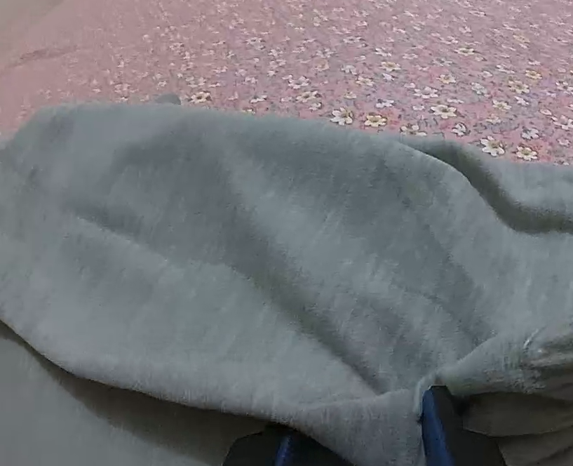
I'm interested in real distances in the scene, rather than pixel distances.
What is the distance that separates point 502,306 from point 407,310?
3.1 centimetres

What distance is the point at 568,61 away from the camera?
0.770ft

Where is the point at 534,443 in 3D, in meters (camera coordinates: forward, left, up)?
(0.096, -0.068, -0.058)

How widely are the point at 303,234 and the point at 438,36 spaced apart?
8.33 inches

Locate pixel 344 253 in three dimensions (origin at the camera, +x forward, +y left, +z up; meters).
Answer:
(0.150, -0.020, -0.007)

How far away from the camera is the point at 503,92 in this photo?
0.727 feet

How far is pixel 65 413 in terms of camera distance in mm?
150

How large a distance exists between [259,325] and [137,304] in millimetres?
54

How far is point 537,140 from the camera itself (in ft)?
0.632

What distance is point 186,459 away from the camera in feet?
0.421

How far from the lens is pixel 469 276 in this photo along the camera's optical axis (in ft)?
0.434

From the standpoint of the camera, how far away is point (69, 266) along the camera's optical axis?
7.32 inches

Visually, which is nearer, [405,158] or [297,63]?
[405,158]

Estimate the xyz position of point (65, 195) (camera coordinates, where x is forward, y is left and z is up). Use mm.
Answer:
(211, 120, 23)

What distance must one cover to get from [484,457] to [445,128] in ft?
0.569

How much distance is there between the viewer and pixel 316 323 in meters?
0.138

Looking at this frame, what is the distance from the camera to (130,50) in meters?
0.375

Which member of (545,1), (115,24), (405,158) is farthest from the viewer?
(115,24)

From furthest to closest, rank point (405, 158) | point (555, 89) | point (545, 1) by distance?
point (545, 1)
point (555, 89)
point (405, 158)

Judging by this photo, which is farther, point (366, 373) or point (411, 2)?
point (411, 2)

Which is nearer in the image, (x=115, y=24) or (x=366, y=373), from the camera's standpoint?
(x=366, y=373)

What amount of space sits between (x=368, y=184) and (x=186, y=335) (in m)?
0.085

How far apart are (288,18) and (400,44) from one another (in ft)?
0.370
